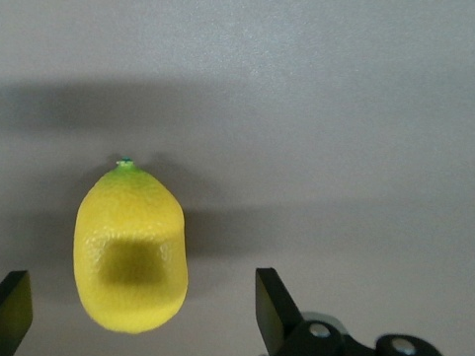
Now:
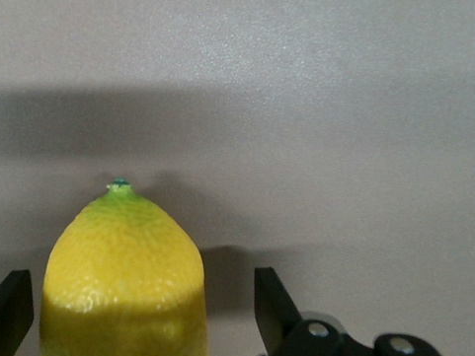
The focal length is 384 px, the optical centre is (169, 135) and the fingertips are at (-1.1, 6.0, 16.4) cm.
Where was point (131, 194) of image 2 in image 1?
[133, 168]
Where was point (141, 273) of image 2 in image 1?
[140, 216]
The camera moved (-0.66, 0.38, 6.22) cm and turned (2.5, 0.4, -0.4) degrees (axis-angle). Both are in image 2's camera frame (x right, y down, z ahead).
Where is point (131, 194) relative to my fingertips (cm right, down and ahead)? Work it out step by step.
Match in image 1: (133, 168)
Lens distortion: small
With the camera's turn undone = (133, 168) rotated by (-2.5, -0.4, 0.4) degrees = (130, 185)
Parallax in y = 185 - 194 = -9 px, too small to triangulate
Depth: about 15.3 cm
Right of the camera = (x - centre x) * depth / focal length = (131 - 169) * 15.3 / 384 = -1.5 cm
Down from the camera = (y - centre y) * depth / focal length = (194 - 135) * 15.3 / 384 = 2.4 cm
Offset = (right, down, depth) - fingertips = (-1.5, 2.4, 15.3) - (-1.1, 6.0, 16.4) = (-0.4, -3.6, -1.1) cm
Between the fingers? no
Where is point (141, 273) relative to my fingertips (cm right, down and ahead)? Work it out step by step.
Match in image 1: (140, 216)
Lens distortion: small
With the camera's turn undone = (140, 216) rotated by (-2.5, -0.4, 0.4) degrees = (136, 234)
Parallax in y = 234 - 273 = -39 px
Pixels from centre = 234 - 135 = 99 px
Depth = (focal length * move down - pixels from centre * move ahead) / parallax = (384 * 0.38 - 99 * 6.22) / (-39) = (145.92 - 615.78) / (-39) = -469.86 / (-39) = 12.0 cm
Right of the camera = (x - centre x) * depth / focal length = (141 - 169) * 12.0 / 384 = -0.9 cm
Down from the camera = (y - centre y) * depth / focal length = (273 - 135) * 12.0 / 384 = 4.3 cm
Offset = (right, down, depth) - fingertips = (-0.9, 4.3, 12.0) - (-1.1, 6.0, 16.4) = (0.2, -1.7, -4.4) cm
Between the fingers? no
